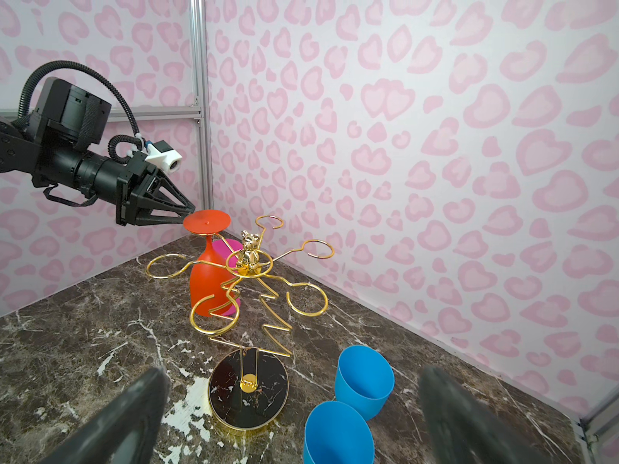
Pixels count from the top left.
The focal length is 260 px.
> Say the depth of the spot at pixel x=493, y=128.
roughly 20.9 inches
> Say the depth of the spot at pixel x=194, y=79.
roughly 32.4 inches
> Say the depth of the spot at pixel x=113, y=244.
roughly 30.5 inches
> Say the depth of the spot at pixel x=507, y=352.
roughly 25.3 inches
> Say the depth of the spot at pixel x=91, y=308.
roughly 23.6 inches
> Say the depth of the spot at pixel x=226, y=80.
roughly 31.6 inches
